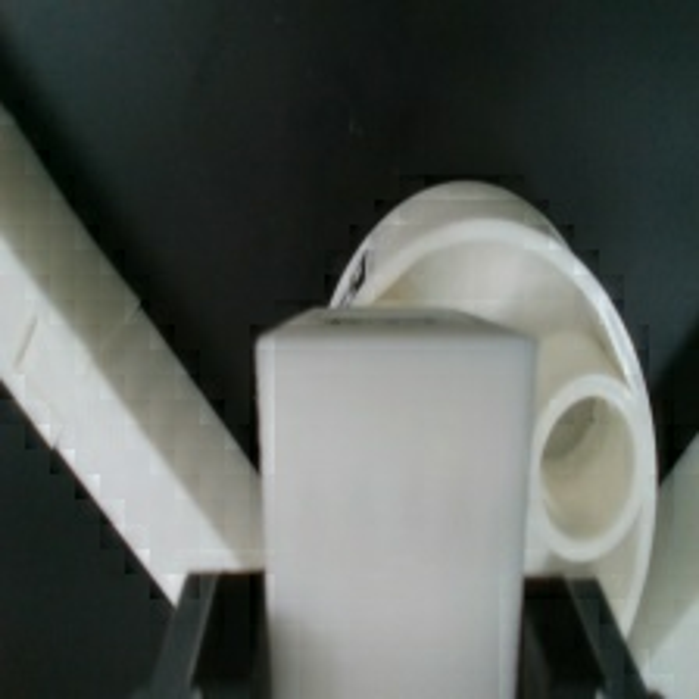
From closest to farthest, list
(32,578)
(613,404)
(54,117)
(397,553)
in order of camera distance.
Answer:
1. (397,553)
2. (613,404)
3. (54,117)
4. (32,578)

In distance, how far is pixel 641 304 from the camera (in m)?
0.161

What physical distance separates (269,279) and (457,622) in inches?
4.26

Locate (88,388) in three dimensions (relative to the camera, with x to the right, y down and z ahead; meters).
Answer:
(-0.076, 0.007, 0.142)

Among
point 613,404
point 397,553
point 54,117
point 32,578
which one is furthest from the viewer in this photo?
point 32,578

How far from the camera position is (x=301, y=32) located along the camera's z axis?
0.494 ft

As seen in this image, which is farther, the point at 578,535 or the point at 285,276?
the point at 285,276

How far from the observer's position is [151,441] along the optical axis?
14.5cm

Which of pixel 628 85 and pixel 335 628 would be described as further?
pixel 628 85

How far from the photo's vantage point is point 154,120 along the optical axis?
6.20 inches

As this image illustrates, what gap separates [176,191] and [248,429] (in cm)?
5.1

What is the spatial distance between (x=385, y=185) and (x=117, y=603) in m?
0.137

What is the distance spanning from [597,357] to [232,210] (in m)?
0.113

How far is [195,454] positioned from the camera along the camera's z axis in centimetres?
15.7

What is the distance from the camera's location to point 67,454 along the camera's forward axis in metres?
0.145

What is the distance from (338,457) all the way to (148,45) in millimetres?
121

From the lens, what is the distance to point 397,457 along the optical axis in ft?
0.228

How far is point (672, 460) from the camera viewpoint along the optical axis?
6.68 inches

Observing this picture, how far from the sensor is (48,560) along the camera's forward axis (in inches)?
7.48

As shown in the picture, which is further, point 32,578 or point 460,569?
point 32,578

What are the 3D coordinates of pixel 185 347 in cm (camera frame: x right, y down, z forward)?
(-5.8, 0.1, 17.1)

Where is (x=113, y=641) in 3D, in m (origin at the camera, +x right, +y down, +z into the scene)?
(-0.095, 0.066, 0.196)

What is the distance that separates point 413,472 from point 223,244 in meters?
0.111
